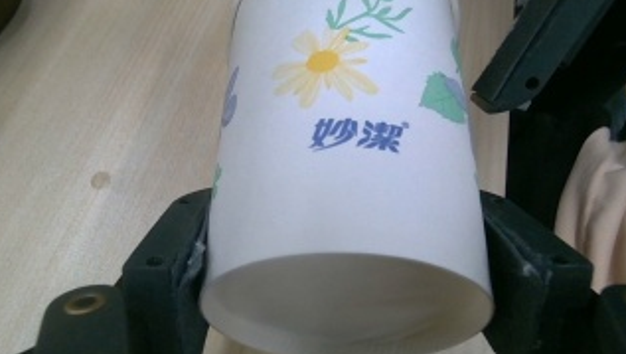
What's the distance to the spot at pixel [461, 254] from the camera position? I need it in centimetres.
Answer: The spot at pixel [461, 254] sits about 6.4 centimeters away.
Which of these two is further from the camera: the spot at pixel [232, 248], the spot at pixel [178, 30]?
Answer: It would be the spot at pixel [178, 30].
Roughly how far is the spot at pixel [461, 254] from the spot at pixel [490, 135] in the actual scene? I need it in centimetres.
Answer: It's about 15.0 centimeters.
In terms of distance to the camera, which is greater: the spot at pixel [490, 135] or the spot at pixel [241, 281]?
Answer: the spot at pixel [490, 135]
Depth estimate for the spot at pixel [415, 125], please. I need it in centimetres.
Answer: 6.8 centimeters from the camera.
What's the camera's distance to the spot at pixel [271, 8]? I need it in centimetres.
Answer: I'd estimate 8.3 centimeters.
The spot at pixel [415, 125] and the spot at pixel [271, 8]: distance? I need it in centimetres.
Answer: Best guess: 3.7 centimeters.
